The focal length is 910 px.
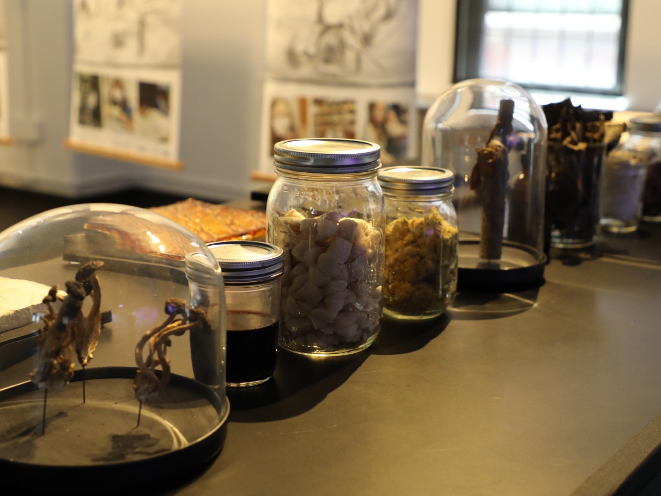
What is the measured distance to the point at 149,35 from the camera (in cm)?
376

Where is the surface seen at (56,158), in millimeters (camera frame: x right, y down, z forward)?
(-1501, -490, 5015)

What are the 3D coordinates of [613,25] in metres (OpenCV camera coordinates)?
(1.59, -1.25, 5.04)

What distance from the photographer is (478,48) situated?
5520mm

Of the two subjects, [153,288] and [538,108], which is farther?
[538,108]

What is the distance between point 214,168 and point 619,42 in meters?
2.40

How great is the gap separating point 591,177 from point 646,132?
0.26m

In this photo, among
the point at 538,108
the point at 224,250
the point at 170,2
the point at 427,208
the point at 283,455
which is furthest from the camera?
the point at 170,2

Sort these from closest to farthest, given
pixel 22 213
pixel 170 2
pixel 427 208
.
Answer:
pixel 427 208, pixel 170 2, pixel 22 213

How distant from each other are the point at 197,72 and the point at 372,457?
472 cm

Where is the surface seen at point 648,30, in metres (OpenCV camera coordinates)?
(1.71, -1.17, 4.83)

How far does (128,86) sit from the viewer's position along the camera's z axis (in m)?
3.89

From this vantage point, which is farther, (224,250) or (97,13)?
(97,13)

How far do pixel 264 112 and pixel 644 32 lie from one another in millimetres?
2355

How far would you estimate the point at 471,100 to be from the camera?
1224 millimetres

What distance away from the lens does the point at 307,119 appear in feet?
11.8

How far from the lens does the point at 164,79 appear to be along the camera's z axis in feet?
12.4

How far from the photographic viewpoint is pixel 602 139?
4.35 feet

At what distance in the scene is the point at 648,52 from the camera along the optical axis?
15.9ft

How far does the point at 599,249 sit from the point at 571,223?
0.07 meters

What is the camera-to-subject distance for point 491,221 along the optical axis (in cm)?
118

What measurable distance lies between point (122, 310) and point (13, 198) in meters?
4.49

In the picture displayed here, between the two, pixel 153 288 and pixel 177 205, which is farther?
pixel 177 205
